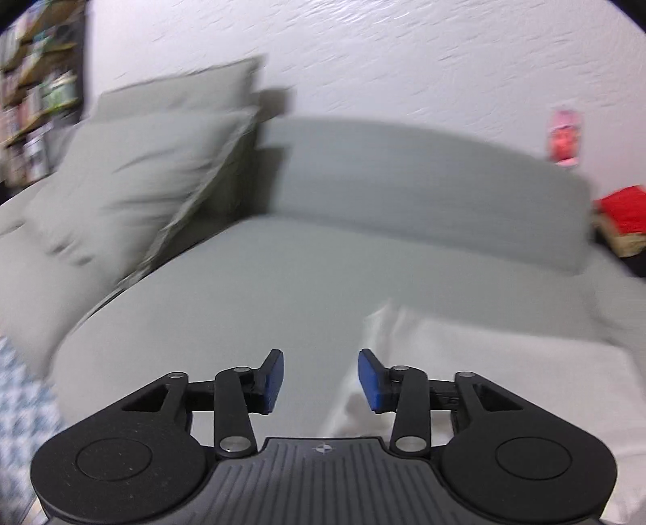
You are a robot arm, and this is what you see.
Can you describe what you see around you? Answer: I see a grey sofa against a textured white wall, with cushions at its left end and a white cloth lying on the seat. Shelves filled with items are at the upper left, and a red item is at the right edge. My black gripper fingers are at the bottom of the view.
Ranking the surface at (324,294) and the white garment at (525,367) by distance from the camera, which comes out farther? Answer: surface at (324,294)
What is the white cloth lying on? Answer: The sofa seat.
Does the grey sofa seat at (250,291) appear deeper in the image than the surface at (539,218)? (yes/no) Answer: No.
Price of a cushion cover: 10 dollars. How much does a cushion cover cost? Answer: A cushion cover costs 10 dollars.
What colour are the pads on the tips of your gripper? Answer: The pads on my gripper tips are blue.
